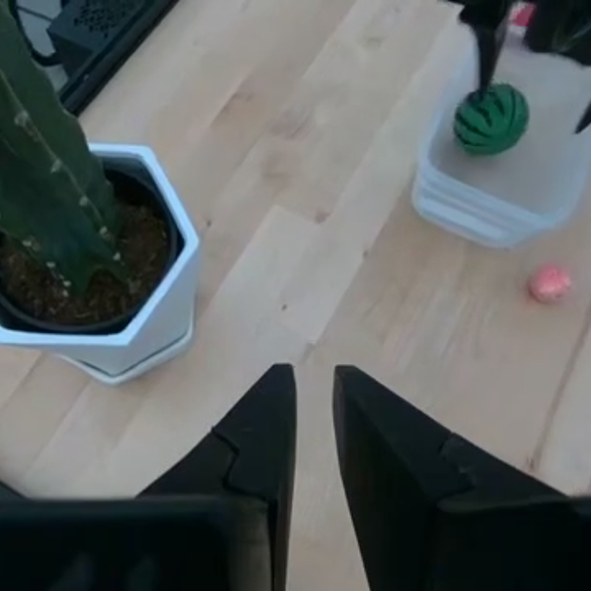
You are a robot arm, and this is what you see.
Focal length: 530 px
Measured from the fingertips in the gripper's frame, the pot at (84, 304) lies 11.9 centimeters left, 5.2 centimeters down and 19.3 centimeters forward.
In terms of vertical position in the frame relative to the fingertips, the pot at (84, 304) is further up.
